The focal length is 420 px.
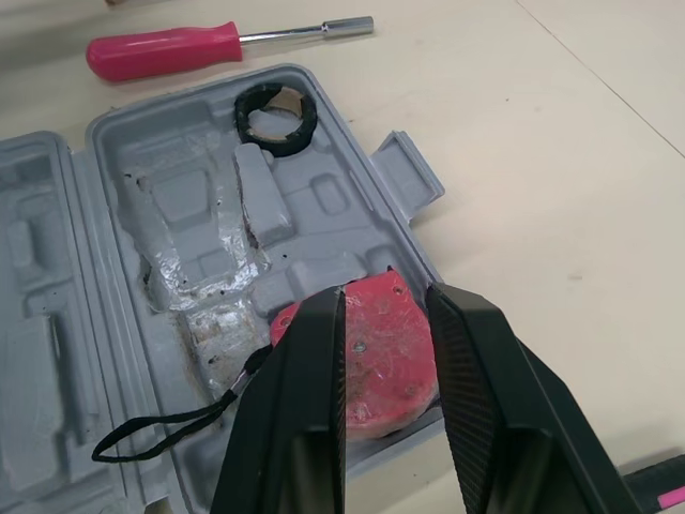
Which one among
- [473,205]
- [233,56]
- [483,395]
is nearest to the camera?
[483,395]

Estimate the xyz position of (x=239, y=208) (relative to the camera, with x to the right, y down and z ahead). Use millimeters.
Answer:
(-53, -26, 210)

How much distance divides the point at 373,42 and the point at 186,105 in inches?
5.99

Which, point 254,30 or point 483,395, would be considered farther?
point 254,30

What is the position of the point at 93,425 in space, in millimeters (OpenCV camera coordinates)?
(-93, 61, 153)

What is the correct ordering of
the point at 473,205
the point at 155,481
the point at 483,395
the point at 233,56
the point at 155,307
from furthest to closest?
1. the point at 233,56
2. the point at 473,205
3. the point at 155,307
4. the point at 155,481
5. the point at 483,395

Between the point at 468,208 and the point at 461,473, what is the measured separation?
177mm

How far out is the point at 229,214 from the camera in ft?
0.682

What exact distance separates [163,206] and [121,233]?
2.5cm

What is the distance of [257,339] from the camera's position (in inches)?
7.01

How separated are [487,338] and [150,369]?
5.51 inches

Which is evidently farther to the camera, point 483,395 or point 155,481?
point 155,481

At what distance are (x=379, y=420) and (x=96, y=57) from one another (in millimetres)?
254

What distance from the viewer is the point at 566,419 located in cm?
6.0

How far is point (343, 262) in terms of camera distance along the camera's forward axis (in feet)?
0.630

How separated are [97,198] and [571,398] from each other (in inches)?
8.24

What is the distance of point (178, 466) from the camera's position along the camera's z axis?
0.146 m

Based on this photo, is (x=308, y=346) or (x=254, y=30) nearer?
(x=308, y=346)

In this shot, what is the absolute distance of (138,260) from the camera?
18.5cm

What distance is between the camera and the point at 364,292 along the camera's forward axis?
176 mm

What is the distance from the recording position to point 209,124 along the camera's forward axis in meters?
0.236

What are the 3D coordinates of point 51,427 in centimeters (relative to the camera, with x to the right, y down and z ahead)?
(-10.8, 6.1, 15.2)

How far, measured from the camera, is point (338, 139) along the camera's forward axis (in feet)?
0.743
